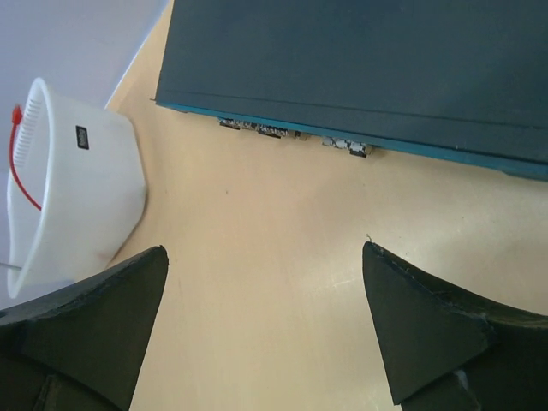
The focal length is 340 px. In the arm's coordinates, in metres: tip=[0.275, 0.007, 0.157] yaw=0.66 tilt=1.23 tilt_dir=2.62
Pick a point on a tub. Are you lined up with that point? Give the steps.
Tub: pixel (73, 184)
Spot straight below the gripper: (406, 257)
Offset right in the picture: about -0.393 m
Offset up in the picture: about 0.108 m
Picture right, in the arm's axes = (cos(yaw), sin(yaw)) = (cos(0.66), sin(0.66)) = (0.790, 0.613)
Picture up, in the arm's axes = (-sin(yaw), cos(yaw)) = (-0.613, 0.790)
Move = offset right * picture right + offset up * picture up = -0.393 * (0.790, 0.613) + 0.108 * (-0.613, 0.790) = (-0.377, -0.156) m
Target = tip + move = (0.275, 0.007) + (-0.377, -0.156) = (-0.102, -0.149) m
Length of the move = sqrt((-0.377)^2 + (-0.156)^2) = 0.408 m
Lined up (within 0.02 m)? 0.408 >= 0.02, so no
